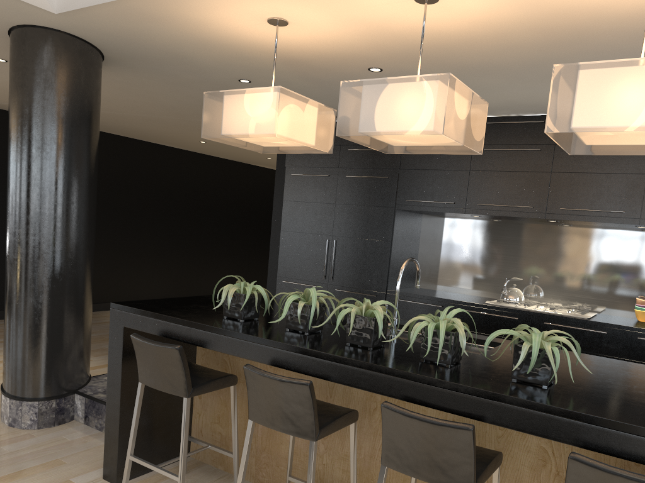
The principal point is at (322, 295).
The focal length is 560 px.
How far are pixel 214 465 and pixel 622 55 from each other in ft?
11.5

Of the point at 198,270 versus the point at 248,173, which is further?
the point at 248,173

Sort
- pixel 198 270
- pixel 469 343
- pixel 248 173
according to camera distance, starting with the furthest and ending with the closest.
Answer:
pixel 248 173
pixel 198 270
pixel 469 343

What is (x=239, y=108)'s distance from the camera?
9.77 feet

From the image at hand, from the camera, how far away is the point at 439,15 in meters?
2.86

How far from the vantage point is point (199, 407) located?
3656 millimetres

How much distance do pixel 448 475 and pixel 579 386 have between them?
651 mm

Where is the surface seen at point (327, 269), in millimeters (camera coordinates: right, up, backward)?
(51, 275, -6056)

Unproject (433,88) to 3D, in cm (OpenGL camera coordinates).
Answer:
(48, 89, -238)

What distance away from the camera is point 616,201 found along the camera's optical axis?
450cm

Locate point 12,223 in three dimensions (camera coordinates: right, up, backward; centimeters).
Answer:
(-213, 49, -382)

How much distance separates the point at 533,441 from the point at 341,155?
4.08m

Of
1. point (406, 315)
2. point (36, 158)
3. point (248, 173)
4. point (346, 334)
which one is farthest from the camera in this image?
point (248, 173)

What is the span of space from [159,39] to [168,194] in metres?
6.03

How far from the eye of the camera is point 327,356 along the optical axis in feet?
7.85

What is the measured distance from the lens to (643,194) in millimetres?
4395

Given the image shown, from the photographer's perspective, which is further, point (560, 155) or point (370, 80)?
point (560, 155)

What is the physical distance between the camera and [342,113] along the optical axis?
263cm

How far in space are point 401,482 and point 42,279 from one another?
275 cm

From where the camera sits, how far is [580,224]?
5.18 m

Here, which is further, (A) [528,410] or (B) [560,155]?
(B) [560,155]

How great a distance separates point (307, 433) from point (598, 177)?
3.54 metres

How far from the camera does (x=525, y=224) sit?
556 centimetres
